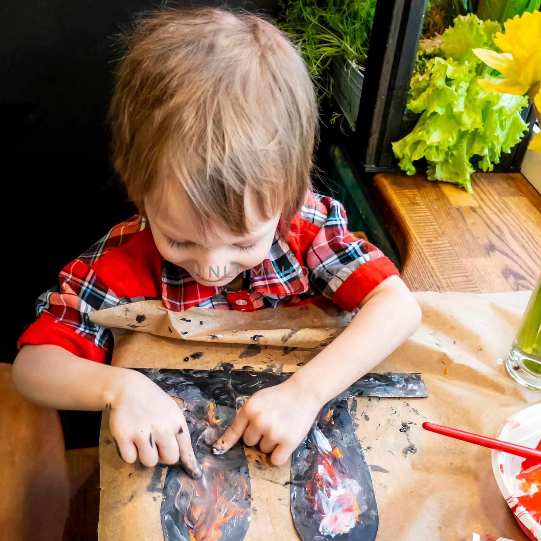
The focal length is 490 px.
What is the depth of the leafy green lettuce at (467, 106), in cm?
100.6
